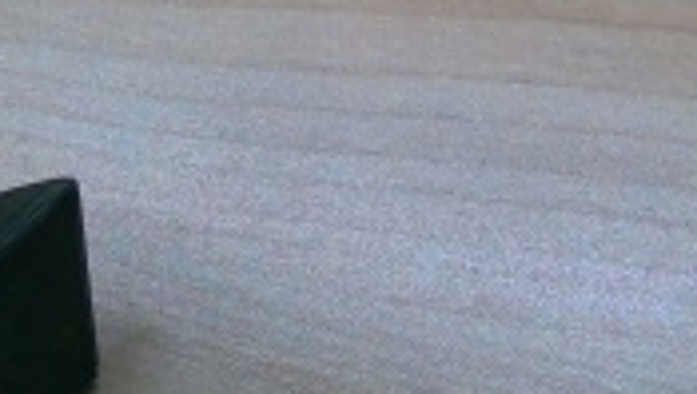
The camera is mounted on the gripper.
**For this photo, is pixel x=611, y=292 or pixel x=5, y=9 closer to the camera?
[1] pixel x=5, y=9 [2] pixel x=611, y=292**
[2]

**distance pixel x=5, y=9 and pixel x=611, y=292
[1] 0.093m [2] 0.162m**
[1]

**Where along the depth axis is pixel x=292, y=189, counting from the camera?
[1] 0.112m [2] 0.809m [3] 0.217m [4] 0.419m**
[1]

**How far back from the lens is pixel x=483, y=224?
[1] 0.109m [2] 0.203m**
[1]

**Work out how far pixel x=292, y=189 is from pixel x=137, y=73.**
0.028m

